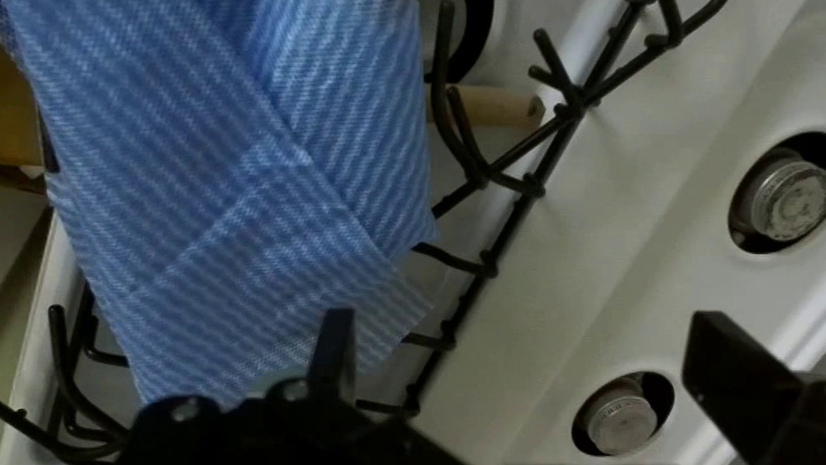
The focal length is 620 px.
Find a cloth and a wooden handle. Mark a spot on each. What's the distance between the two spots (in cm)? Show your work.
Cloth: pixel (223, 71), depth: about 21.9 cm
Wooden handle: pixel (499, 108), depth: about 35.8 cm
Difference across the image: about 12.3 cm
Depth difference = 35.8 - 21.9 = 13.9 cm
Straight-line distance = sqrt(difference across the image^2 + depth difference^2) = sqrt(12.3^2 + 13.9^2) = 18.6 cm
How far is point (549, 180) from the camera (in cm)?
38.2
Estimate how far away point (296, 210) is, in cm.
25.4
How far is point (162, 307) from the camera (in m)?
0.249
